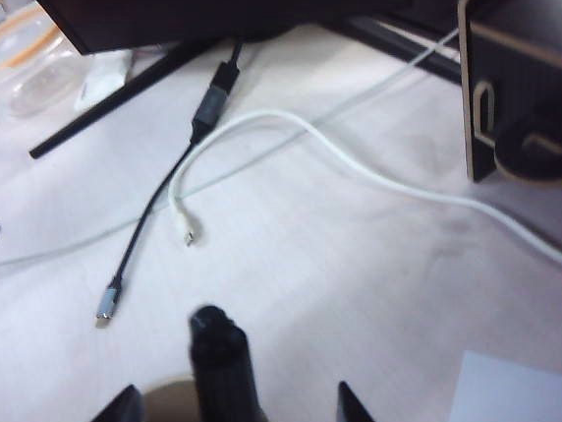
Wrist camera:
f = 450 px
**Quick sanity check: the black marker located at x=220, y=375 more than 9 inches out from the camera? Return a boolean.**
False

**Quick sanity check: point x=525, y=364 more than 13 inches out from the camera? Return a boolean.**
False

**Quick sanity check: point x=426, y=335 more than 4 inches out from the camera? Return a boolean.**
True

**Quick sanity check: point x=419, y=143 more than 6 inches out from the camera? Return a boolean.**
True

**Quick sanity check: point x=419, y=20 more than 7 inches out from the camera? Return a boolean.**
True

**Quick sanity check: point x=329, y=1 more than 22 inches out from the camera? Return a boolean.**
False

**How far into the scene is point x=285, y=16, counting from the camera?**
14.5 inches

**How much distance lies between the black marker located at x=220, y=375 and point x=285, y=16, point to point?**
12.9 inches

